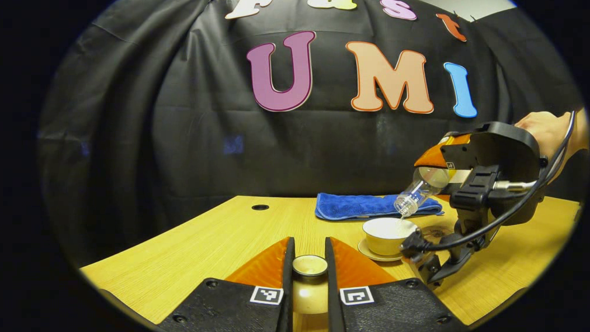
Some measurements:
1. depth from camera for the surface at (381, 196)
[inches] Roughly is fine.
Close to 25 inches.
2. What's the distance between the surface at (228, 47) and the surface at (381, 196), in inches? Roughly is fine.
It's about 36 inches.
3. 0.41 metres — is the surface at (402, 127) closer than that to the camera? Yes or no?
No.
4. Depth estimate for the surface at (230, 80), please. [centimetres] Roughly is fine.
It's 63 centimetres away.
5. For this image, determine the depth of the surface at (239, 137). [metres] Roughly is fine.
Looks like 0.65 metres.
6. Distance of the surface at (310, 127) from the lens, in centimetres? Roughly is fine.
Looks like 62 centimetres.
